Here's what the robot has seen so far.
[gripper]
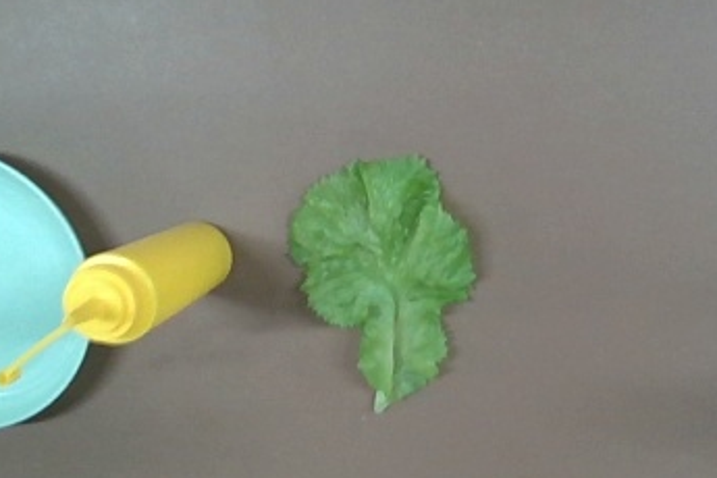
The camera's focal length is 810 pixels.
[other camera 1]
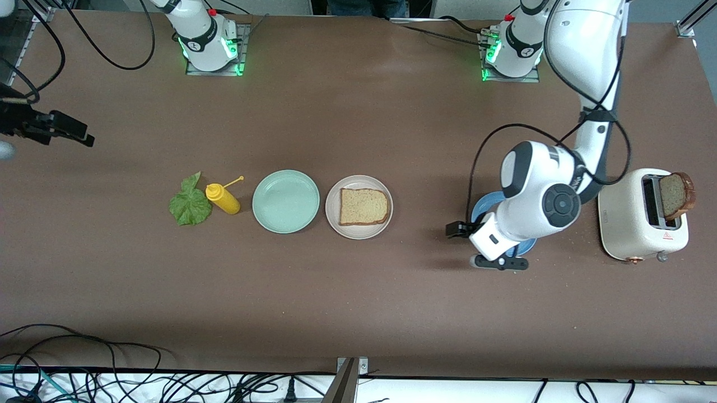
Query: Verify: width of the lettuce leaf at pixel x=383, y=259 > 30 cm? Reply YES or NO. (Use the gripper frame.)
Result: NO
